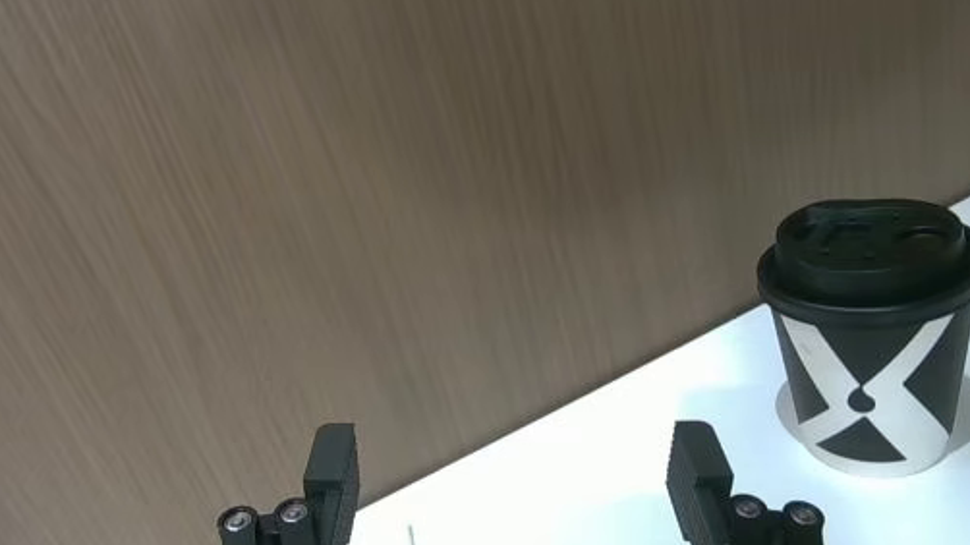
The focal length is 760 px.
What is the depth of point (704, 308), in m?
0.48
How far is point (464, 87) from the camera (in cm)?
37.3
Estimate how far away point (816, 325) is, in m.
0.30
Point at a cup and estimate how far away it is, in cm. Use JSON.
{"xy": [872, 286], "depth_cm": 29.2}
